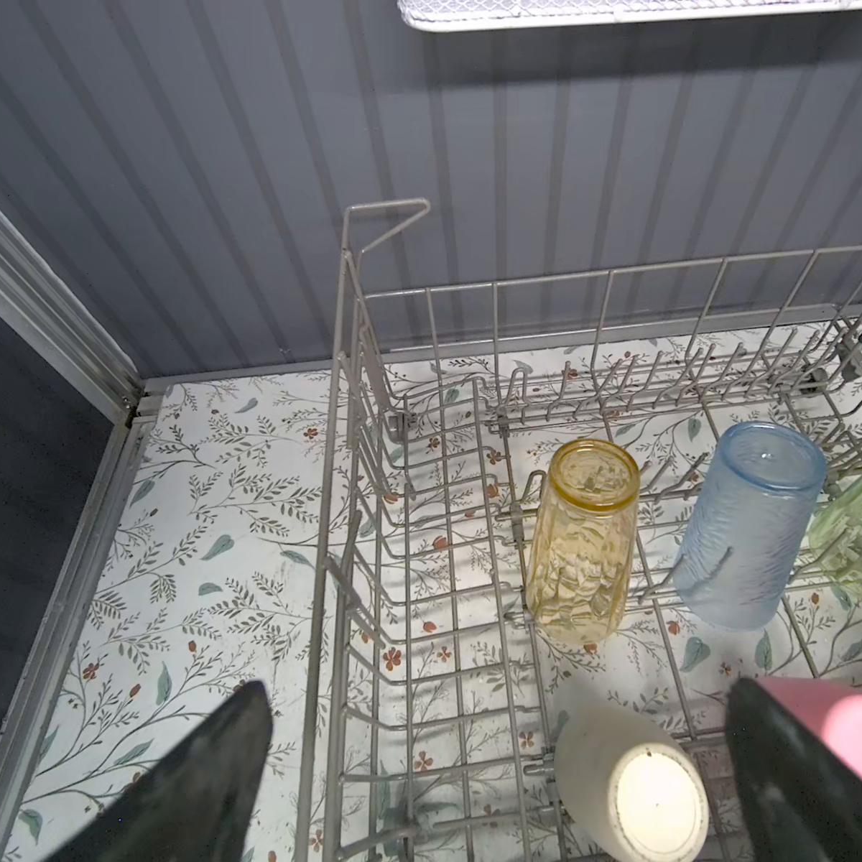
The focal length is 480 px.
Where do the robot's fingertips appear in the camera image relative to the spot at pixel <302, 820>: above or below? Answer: above
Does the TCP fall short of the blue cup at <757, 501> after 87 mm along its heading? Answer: yep
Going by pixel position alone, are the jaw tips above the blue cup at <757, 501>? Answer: nope
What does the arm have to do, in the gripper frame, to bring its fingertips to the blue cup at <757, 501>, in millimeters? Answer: 169 mm to the right, 91 mm down, 197 mm forward
